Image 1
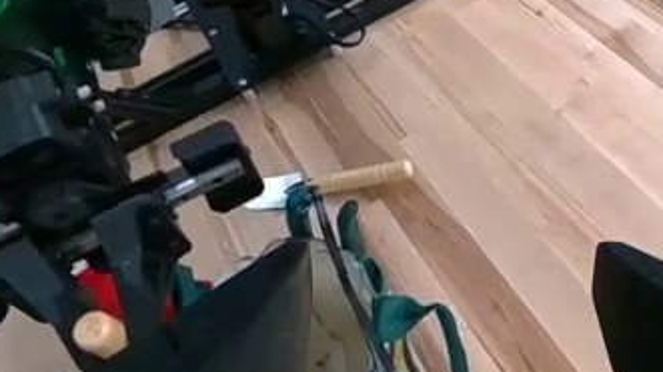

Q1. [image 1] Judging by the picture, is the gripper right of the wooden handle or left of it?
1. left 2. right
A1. 2. right

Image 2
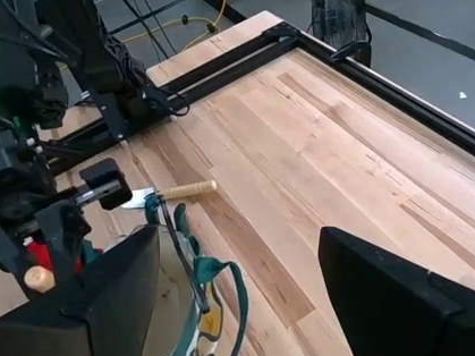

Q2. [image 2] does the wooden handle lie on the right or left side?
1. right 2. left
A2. 2. left

